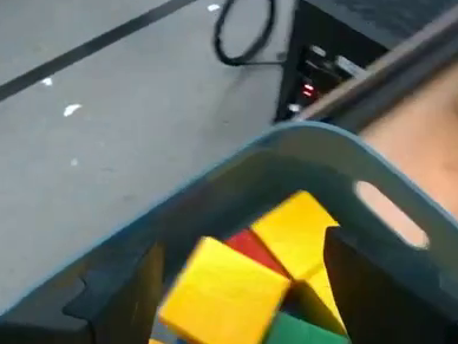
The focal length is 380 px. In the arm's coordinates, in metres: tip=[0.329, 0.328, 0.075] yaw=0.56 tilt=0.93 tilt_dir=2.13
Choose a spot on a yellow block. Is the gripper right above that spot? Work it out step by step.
Yellow block: at (222, 297)
Spot straight below the gripper: (238, 280)
Gap right in the image: about -0.006 m
Gap up in the image: about -0.006 m
Image right, in the arm's axes = (cos(yaw), sin(yaw)) = (cos(0.56), sin(0.56)) = (0.847, 0.531)
Image up, in the arm's axes = (-sin(yaw), cos(yaw)) = (-0.531, 0.847)
Move = gap right * image right + gap up * image up = -0.006 * (0.847, 0.531) + (-0.006) * (-0.531, 0.847) = (-0.002, -0.008) m
Target = tip + move = (0.329, 0.328) + (-0.002, -0.008) = (0.327, 0.320) m
Length of the move = sqrt((-0.002)^2 + (-0.008)^2) = 0.008 m
Lined up (within 0.02 m)? 0.008 < 0.02, so yes
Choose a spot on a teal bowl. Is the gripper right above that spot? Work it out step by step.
Teal bowl: at (440, 232)
Spot straight below the gripper: (238, 280)
Gap right in the image: about 0.072 m
Gap up in the image: about 0.015 m
Image right, in the arm's axes = (cos(yaw), sin(yaw)) = (cos(0.56), sin(0.56)) = (0.847, 0.531)
Image up, in the arm's axes = (-sin(yaw), cos(yaw)) = (-0.531, 0.847)
Move = gap right * image right + gap up * image up = 0.072 * (0.847, 0.531) + 0.015 * (-0.531, 0.847) = (0.053, 0.051) m
Target = tip + move = (0.329, 0.328) + (0.053, 0.051) = (0.382, 0.379) m
Length of the move = sqrt(0.053^2 + 0.051^2) = 0.074 m
Lined up (within 0.02 m)? 0.074 >= 0.02, so no
